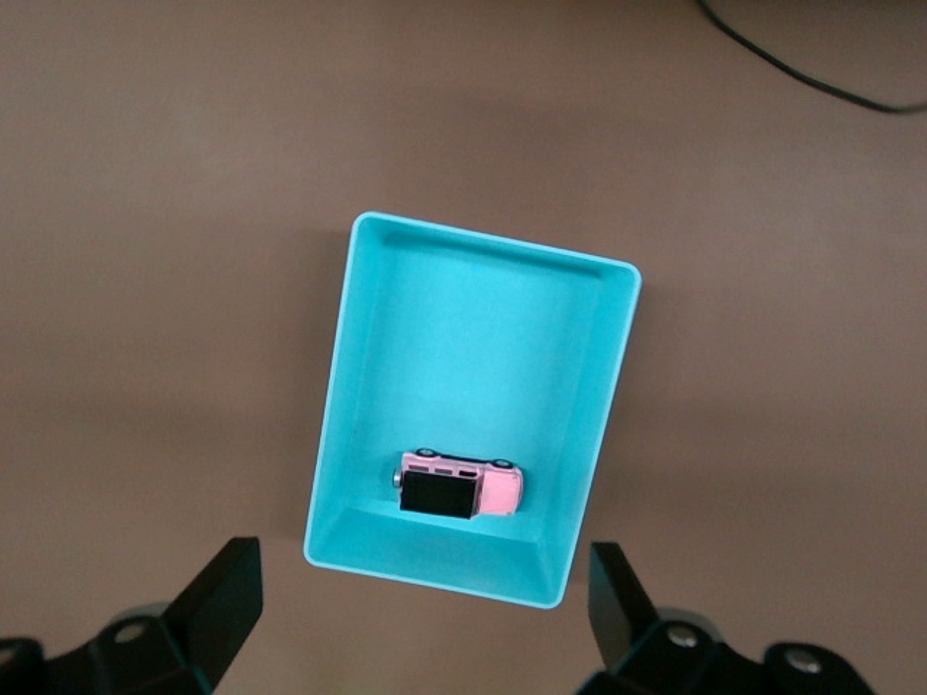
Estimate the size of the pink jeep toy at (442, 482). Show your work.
True span: about 12.4 cm
Opposite edges: (394, 476), (521, 494)
Span in the image = sqrt((521 - 394)^2 + (494 - 476)^2) = 128 px
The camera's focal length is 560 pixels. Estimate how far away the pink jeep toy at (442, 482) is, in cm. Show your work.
Depth = focal length * true span / span in the image = 560 * 12.4 / 128 = 54.2 cm
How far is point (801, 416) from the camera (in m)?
0.569
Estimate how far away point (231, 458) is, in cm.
58.9
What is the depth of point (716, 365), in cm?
56.3
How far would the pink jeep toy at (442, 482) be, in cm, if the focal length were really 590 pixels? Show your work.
Depth = focal length * true span / span in the image = 590 * 12.4 / 128 = 57.2 cm
